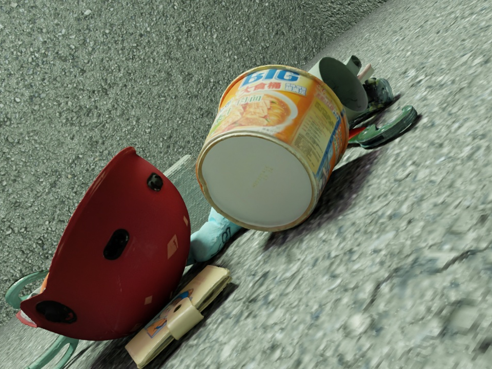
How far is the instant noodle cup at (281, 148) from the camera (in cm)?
48.4
